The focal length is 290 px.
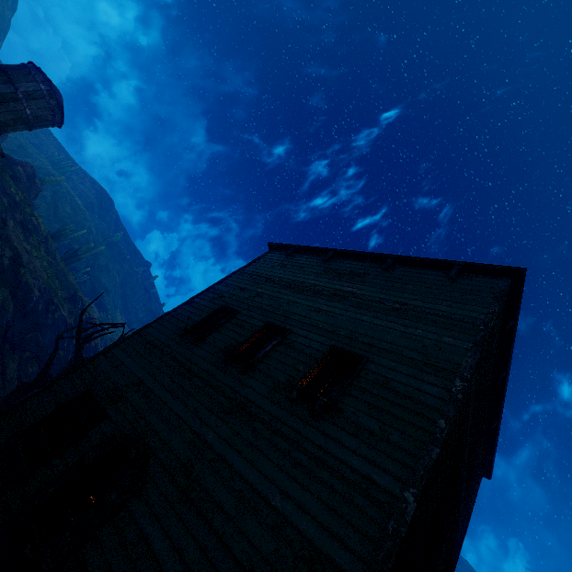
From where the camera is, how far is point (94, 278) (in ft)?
179

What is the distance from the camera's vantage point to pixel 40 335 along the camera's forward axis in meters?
22.4

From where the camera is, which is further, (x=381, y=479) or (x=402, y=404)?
(x=402, y=404)

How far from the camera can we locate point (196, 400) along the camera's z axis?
19.2 ft

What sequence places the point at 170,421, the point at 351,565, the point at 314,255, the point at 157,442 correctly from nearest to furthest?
the point at 351,565
the point at 157,442
the point at 170,421
the point at 314,255

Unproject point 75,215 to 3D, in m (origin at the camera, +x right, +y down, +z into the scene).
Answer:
(-39.85, -13.41, 55.55)

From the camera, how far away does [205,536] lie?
376cm

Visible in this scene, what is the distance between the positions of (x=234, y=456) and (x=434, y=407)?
3.19m

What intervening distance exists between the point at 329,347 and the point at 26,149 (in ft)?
253

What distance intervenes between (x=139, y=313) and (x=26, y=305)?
61573mm

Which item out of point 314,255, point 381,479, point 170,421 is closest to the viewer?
point 381,479

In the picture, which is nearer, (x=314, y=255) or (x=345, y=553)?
(x=345, y=553)

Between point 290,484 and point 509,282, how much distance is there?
21.0 feet

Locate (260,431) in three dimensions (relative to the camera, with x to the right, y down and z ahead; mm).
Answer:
(-418, 2403, 4888)

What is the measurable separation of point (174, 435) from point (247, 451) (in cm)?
149

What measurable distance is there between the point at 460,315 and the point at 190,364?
604 cm

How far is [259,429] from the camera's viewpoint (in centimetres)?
492

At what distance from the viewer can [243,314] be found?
8.27 m

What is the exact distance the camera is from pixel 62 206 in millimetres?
53688

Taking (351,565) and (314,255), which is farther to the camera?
(314,255)

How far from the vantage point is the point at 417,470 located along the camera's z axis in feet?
12.6

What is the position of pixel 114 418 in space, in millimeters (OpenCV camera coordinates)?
(-3422, 2644, 5889)

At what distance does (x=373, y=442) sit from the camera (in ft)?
14.2
